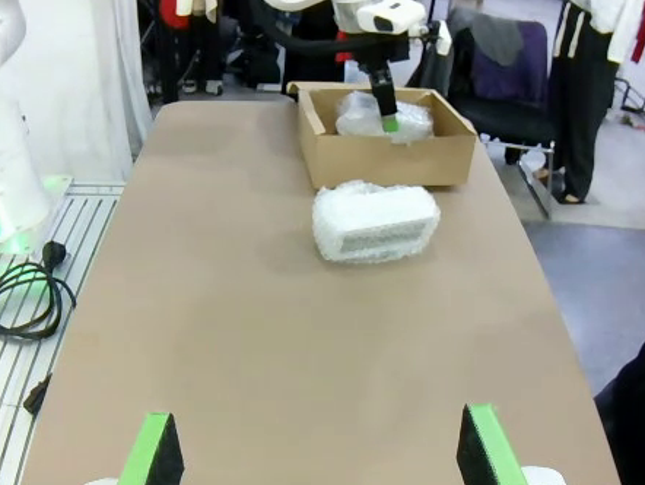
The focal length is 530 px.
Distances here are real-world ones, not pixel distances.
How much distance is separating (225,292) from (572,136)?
2.218 metres

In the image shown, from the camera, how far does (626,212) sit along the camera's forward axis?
2.457 metres

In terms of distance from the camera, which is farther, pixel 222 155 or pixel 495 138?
pixel 495 138

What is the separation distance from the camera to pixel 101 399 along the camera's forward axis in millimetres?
491

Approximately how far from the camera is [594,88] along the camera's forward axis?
213.5cm

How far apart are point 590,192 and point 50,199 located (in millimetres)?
2543

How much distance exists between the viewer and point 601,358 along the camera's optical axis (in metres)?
1.727

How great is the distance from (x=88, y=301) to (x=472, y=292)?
1.538 feet

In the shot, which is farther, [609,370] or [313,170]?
[609,370]

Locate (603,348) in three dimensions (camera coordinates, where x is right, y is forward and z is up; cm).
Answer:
(104.8, 176.4, -38.1)

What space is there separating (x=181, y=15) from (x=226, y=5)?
0.784 ft

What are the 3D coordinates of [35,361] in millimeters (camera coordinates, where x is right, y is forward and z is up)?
(-407, 666, -165)

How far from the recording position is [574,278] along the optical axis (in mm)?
2044

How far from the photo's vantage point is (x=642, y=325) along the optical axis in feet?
6.118

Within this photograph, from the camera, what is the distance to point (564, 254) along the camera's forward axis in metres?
2.152

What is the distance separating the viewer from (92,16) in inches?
52.58

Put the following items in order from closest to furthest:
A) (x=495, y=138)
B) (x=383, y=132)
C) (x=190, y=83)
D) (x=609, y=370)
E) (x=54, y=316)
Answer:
(x=54, y=316) < (x=383, y=132) < (x=609, y=370) < (x=495, y=138) < (x=190, y=83)

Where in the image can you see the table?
(282,333)
